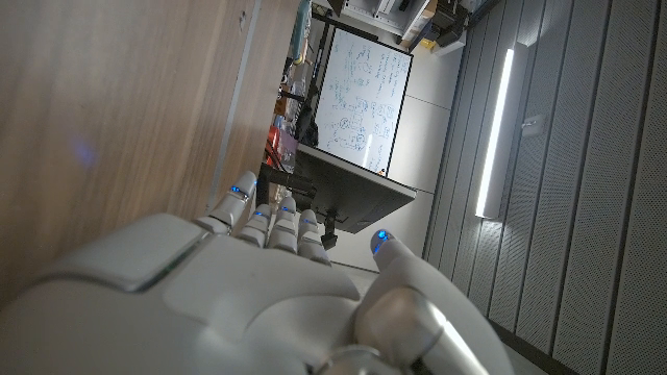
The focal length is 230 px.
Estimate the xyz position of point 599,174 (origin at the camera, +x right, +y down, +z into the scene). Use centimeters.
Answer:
(137.8, -8.8, 117.6)

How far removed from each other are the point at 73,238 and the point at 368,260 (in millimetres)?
2406

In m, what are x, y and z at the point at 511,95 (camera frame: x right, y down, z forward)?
(1.365, -0.678, 1.731)

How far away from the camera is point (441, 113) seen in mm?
2515

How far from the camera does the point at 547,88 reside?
1.54 meters

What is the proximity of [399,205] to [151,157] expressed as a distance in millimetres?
667

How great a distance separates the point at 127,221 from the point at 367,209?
2.344 feet

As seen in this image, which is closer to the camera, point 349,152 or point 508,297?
point 508,297

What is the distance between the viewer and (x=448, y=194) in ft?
7.40

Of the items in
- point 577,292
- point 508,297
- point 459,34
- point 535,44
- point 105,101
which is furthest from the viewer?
point 459,34

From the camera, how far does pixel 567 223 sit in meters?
1.26

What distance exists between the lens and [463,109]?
7.689 feet

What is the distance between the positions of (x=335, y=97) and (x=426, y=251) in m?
1.68

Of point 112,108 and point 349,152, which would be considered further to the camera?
point 349,152

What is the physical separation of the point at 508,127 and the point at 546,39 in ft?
1.97

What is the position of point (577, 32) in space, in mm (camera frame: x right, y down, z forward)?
(1549, -923, 1439)

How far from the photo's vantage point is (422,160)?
246.7 cm

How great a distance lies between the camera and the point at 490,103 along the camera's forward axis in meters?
2.01

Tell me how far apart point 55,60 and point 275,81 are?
424 mm

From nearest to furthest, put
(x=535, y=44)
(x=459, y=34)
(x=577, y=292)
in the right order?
(x=577, y=292) → (x=535, y=44) → (x=459, y=34)

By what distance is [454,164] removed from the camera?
226.7cm

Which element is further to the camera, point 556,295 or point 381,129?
point 381,129

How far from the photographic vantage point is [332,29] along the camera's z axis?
2111 mm
